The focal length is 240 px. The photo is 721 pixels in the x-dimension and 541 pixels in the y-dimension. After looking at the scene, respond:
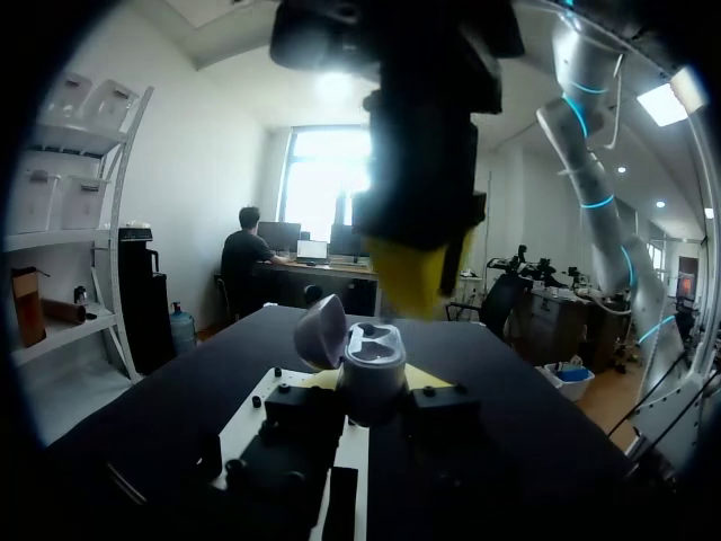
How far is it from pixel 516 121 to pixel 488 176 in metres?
0.88

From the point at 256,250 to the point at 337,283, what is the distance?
0.83 meters

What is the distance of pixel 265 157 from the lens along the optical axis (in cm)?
258.8

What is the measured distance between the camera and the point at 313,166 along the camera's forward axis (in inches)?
103.46

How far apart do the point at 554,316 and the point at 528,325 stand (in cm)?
35.6

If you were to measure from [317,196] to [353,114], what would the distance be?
3.558 ft

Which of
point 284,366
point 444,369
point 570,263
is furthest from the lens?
point 570,263

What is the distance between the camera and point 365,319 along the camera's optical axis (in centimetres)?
67.5

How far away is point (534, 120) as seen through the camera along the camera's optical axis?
1.72 m

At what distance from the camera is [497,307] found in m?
1.32

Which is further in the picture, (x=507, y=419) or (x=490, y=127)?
(x=490, y=127)

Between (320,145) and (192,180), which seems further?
(320,145)

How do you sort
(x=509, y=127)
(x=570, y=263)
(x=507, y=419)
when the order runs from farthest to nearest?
(x=570, y=263) > (x=509, y=127) > (x=507, y=419)

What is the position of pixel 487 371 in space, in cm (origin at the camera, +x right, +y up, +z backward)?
(21.6, -17.9, -37.9)

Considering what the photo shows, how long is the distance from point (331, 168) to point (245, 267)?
61.79 inches

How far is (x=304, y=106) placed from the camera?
6.765 feet

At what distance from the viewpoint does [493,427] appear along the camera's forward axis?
8.79 inches

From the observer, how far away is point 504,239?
8.638 ft

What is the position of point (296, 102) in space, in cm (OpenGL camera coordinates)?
(-80.1, 187.0, -196.2)

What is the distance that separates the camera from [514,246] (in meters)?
2.51

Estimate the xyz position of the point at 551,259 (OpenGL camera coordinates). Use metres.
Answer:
(2.302, 0.202, -2.389)

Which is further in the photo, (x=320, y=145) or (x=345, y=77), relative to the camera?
(x=320, y=145)

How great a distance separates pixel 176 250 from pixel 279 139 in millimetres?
1963
